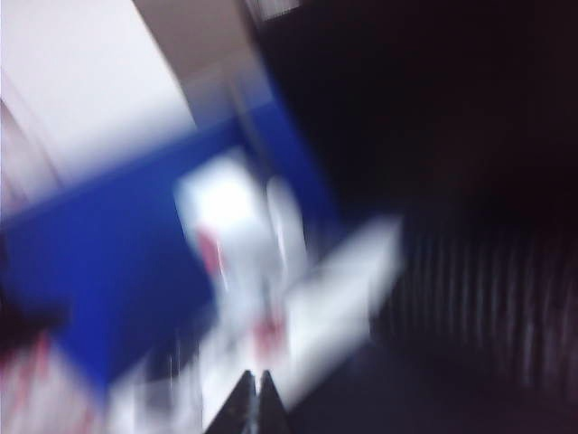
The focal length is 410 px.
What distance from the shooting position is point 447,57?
1.237 ft

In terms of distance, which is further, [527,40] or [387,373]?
[387,373]

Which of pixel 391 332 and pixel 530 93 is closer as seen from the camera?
pixel 530 93

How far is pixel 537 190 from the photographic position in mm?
389

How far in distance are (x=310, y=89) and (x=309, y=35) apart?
0.067 meters

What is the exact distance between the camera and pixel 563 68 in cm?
31.1

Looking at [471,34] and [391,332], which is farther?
[391,332]

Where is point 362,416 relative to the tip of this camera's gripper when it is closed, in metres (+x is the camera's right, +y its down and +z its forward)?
(0.082, 0.177, 0.346)

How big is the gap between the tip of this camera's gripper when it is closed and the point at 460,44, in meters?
0.362

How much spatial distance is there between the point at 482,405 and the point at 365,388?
128 millimetres

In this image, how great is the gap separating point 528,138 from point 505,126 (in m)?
0.022

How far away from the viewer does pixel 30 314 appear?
0.338m

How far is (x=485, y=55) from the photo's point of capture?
34.7 cm

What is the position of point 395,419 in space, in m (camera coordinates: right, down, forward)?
(0.103, 0.207, 0.420)

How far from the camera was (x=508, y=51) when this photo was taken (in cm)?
33.2

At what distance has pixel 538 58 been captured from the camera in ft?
1.047

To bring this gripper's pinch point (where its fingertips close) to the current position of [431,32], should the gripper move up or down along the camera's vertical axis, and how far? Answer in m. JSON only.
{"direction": "up", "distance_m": 0.205}

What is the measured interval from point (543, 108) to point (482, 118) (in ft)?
0.174

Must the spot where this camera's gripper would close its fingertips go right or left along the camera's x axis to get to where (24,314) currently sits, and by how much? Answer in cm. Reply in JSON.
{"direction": "left", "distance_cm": 21.0}

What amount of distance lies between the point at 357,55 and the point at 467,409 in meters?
0.376

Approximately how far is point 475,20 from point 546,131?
4.37 inches

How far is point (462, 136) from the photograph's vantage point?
16.11 inches

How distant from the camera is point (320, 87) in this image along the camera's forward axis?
0.517 meters

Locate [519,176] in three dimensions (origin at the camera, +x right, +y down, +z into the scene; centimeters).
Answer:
(21.4, -3.7, 39.2)

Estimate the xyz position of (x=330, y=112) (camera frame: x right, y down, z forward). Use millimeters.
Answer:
(47, -132, 527)
